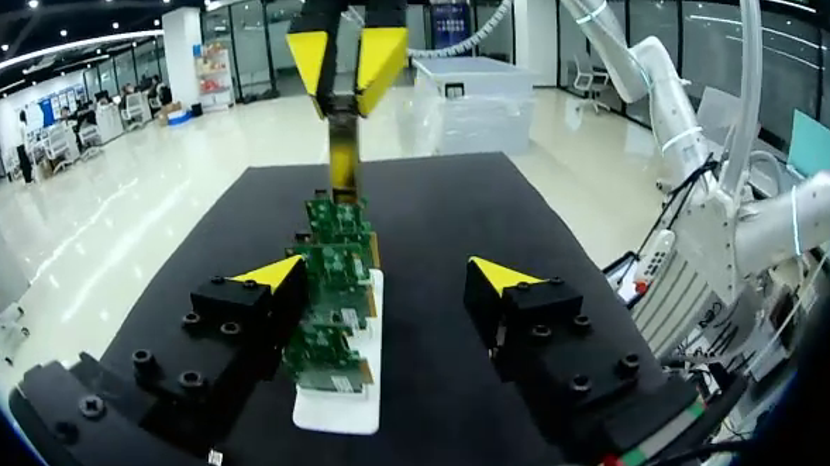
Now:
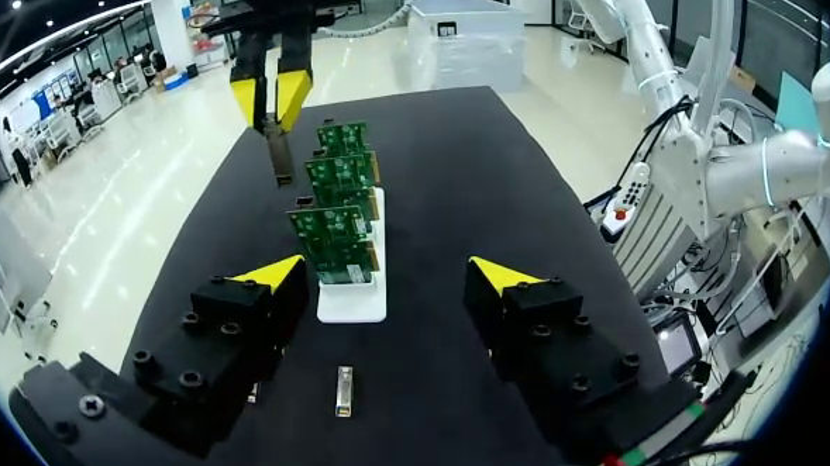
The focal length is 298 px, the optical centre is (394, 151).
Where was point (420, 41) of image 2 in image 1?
[427, 102]
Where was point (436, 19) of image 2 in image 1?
[443, 79]
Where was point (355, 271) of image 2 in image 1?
[346, 380]
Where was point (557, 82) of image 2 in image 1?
[563, 144]
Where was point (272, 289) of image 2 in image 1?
on the gripper
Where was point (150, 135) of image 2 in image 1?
[147, 168]
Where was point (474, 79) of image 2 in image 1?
[482, 142]
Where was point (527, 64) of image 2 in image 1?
[533, 126]
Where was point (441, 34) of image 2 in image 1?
[449, 95]
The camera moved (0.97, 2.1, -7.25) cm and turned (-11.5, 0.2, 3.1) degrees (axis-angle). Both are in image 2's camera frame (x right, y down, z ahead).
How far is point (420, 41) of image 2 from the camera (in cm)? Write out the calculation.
Match in image 1: (427, 102)
Lens distortion: small
Without the rotation = (427, 102) rotated by (11.5, -0.2, -3.1) degrees = (423, 36)
Disparity in y = 36 - 41 = -5 px, too small to triangulate
Estimated depth ≈ 264.3 cm
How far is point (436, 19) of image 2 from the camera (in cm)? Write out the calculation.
Match in image 1: (443, 79)
Lens distortion: too large to triangulate
Estimated depth ≈ 222.5 cm
